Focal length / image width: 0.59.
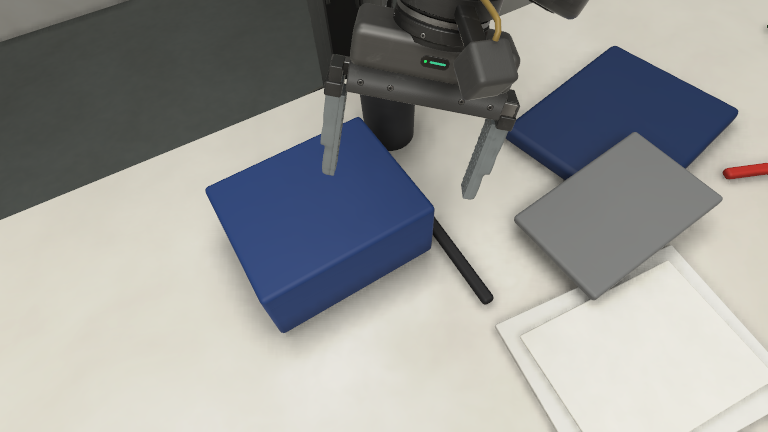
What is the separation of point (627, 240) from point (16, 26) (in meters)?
2.849

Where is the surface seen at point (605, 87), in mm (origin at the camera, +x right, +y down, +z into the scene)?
(347, -201, 726)

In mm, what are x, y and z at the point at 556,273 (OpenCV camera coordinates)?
(219, 73, 589)

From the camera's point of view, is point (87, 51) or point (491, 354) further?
point (87, 51)

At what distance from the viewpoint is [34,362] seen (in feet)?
1.823

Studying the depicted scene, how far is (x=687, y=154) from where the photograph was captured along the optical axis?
0.648 metres

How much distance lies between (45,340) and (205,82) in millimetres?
1694

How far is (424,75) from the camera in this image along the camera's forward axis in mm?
310

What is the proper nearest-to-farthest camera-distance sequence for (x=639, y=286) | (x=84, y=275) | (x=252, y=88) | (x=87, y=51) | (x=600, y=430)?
1. (x=600, y=430)
2. (x=639, y=286)
3. (x=84, y=275)
4. (x=252, y=88)
5. (x=87, y=51)

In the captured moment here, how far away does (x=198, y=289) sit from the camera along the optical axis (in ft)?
1.964

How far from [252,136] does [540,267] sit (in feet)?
1.563

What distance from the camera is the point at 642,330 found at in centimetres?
53.2

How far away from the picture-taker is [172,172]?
2.320 ft

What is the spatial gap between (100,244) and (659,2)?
1.048 metres

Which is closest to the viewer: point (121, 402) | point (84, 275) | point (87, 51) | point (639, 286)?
point (121, 402)

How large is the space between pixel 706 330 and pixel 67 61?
2613mm

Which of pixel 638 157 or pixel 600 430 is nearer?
pixel 600 430

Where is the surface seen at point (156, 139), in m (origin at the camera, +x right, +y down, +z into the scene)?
(-0.918, -0.309, 1.872)

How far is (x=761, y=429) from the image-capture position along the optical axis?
0.483 metres

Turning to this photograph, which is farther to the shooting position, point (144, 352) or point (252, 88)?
point (252, 88)

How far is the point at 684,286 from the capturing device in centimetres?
55.9

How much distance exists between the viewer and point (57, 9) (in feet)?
7.517

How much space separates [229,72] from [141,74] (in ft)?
1.325
